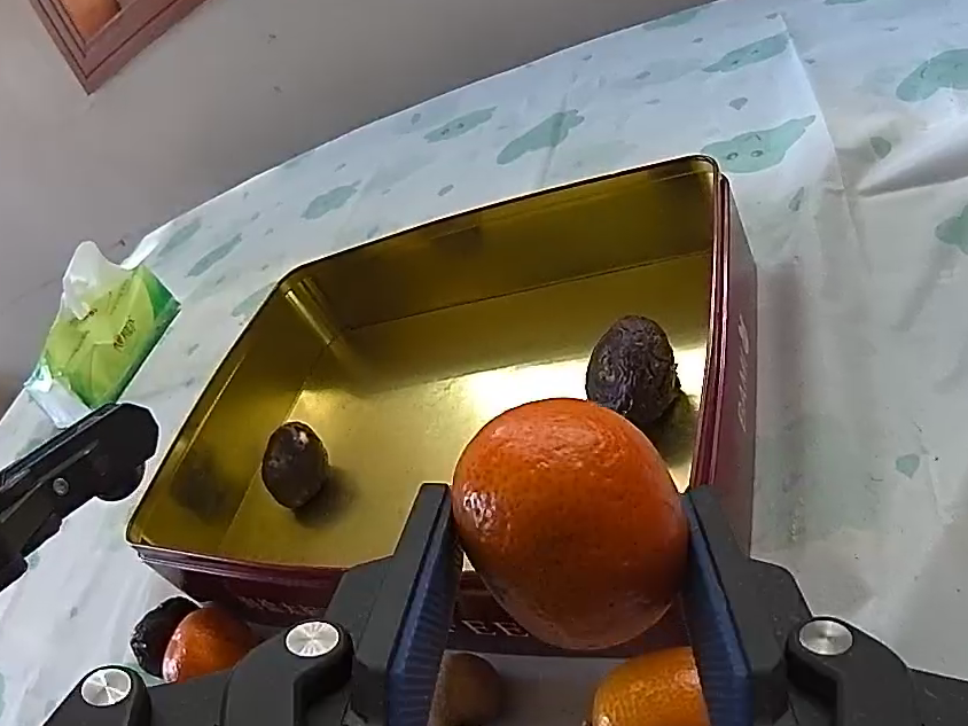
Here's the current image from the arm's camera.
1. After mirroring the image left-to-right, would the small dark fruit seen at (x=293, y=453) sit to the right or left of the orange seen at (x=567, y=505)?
Right.
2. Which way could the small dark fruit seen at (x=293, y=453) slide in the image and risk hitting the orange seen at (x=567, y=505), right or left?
Right.
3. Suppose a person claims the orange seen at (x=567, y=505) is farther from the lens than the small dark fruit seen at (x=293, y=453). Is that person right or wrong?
Wrong.
